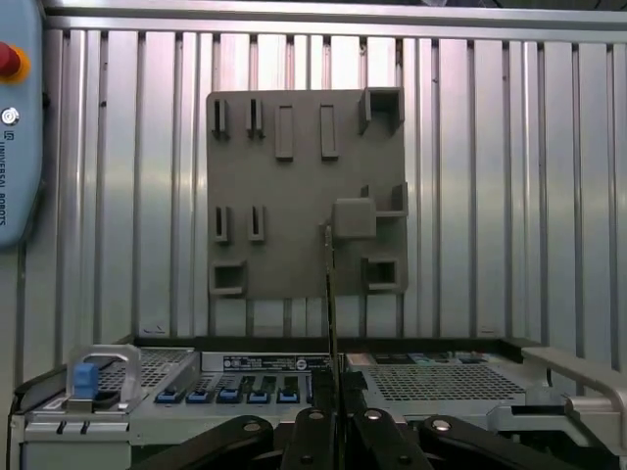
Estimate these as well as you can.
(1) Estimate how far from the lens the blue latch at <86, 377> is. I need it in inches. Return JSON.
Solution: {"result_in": 9.5}
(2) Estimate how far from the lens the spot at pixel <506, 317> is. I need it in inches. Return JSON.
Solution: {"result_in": 16.4}
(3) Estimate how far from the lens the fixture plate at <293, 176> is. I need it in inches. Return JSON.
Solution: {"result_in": 16.0}
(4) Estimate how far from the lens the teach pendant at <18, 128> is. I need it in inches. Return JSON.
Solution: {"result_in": 14.4}
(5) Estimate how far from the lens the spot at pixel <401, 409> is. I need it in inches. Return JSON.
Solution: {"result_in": 9.8}
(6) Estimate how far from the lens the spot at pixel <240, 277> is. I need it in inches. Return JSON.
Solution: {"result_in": 14.8}
